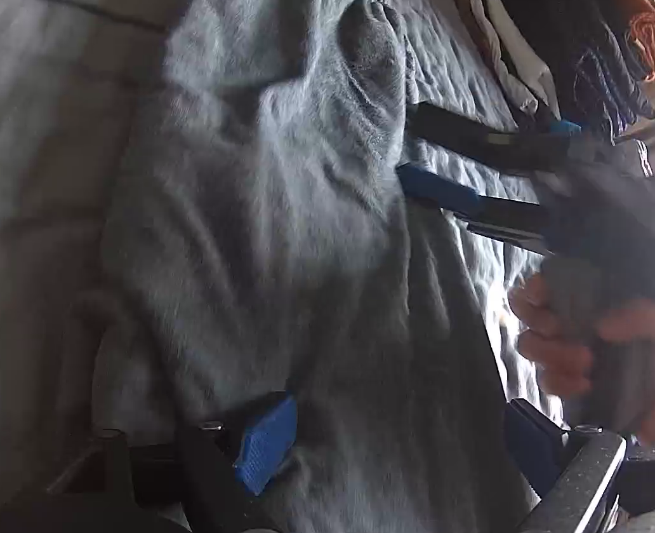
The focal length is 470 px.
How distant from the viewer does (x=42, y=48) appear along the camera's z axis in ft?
0.516

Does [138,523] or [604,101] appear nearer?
[138,523]

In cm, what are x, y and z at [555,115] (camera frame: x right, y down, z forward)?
(31.6, -21.9, 59.9)

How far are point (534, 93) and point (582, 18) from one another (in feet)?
0.478

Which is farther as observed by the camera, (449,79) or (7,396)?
(449,79)

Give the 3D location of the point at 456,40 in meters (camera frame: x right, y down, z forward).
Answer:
(0.163, -0.305, 0.573)

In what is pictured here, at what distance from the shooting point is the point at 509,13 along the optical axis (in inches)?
26.16

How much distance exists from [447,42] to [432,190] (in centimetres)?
37.1

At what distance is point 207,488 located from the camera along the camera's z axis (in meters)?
0.075

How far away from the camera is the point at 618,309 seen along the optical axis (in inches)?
7.65

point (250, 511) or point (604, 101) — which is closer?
point (250, 511)

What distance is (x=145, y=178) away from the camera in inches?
5.72

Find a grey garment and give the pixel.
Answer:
(285,202)

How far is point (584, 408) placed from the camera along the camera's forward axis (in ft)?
0.690

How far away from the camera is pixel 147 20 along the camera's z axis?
8.11 inches

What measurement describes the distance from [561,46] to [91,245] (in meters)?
0.669

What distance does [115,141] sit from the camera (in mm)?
171

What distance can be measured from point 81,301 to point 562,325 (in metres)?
0.212
